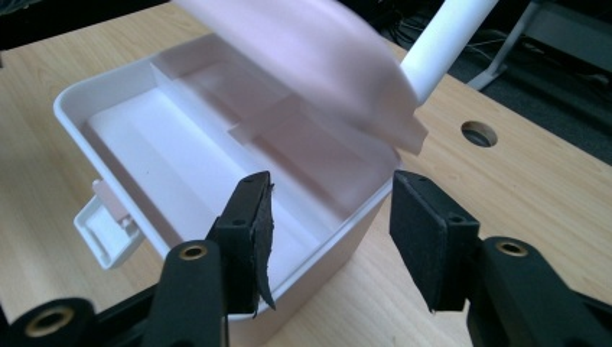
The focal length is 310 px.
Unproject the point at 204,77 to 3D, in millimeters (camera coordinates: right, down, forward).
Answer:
(-92, -87, 286)

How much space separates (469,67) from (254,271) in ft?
6.23

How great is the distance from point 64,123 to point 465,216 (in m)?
0.25

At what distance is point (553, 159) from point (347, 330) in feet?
1.18

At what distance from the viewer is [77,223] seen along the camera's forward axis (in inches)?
8.01

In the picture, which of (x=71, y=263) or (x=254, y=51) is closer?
(x=254, y=51)

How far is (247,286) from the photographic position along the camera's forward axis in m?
0.07

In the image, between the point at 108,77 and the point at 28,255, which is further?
the point at 28,255

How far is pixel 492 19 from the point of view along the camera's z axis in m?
1.86

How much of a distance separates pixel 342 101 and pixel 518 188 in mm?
358

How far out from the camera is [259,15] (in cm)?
11.7

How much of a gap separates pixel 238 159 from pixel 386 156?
0.353ft

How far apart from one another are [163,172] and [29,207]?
0.20 metres

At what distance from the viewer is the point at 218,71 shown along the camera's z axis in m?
0.29

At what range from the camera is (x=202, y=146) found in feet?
0.79

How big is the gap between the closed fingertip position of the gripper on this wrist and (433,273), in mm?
46

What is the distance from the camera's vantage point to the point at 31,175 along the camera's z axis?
33.5cm

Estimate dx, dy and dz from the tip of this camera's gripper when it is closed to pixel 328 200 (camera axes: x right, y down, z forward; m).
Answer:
(0.007, 0.013, 0.109)

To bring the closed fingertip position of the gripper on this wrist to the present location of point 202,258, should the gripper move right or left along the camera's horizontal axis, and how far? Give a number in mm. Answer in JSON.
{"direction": "left", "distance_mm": 30}

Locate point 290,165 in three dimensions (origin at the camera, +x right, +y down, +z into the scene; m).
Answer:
(-0.011, -0.006, 0.237)

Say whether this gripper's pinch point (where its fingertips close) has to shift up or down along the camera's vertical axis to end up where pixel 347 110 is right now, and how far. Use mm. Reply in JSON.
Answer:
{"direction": "up", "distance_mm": 30}

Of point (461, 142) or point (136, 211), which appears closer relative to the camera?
point (136, 211)

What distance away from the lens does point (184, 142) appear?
0.794 ft

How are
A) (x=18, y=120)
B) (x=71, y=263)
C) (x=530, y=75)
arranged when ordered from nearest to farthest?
1. (x=71, y=263)
2. (x=18, y=120)
3. (x=530, y=75)

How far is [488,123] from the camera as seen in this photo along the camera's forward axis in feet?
1.45

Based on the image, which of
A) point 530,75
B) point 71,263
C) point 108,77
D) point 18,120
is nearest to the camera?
point 108,77

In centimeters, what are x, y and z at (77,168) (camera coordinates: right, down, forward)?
(-25.3, -0.5, 34.5)
